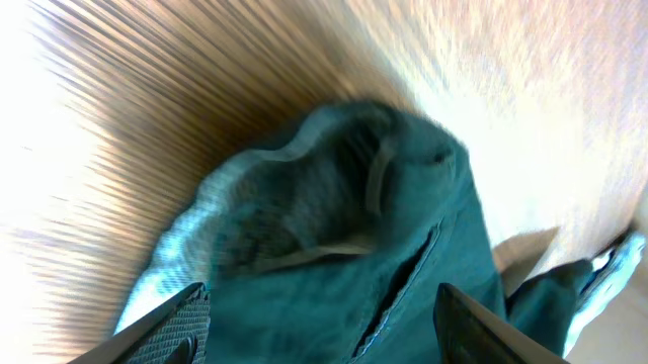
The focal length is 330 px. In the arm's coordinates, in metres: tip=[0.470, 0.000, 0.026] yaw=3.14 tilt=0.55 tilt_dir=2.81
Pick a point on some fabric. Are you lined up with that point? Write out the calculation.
Fabric: at (329, 226)
Going straight down, the gripper lands at: (282, 238)
Error right in the picture ≈ 0.017 m
Error up in the picture ≈ -0.001 m
Picture right, in the arm's axes = (cos(yaw), sin(yaw)) = (cos(3.14), sin(3.14)) = (-1.000, 0.002)
Picture up, in the arm's axes = (-sin(yaw), cos(yaw)) = (-0.002, -1.000)
Move = error right × picture right + error up × picture up = 0.017 × (-1.000, 0.002) + (-0.001) × (-0.002, -1.000) = (-0.017, 0.001) m
Target = tip + move = (0.470, 0.000) + (-0.017, 0.001) = (0.453, 0.001) m
Length of the move = √((-0.017)² + 0.001²) = 0.017 m
Lined up (within 0.02 m)? 0.017 < 0.02, so yes
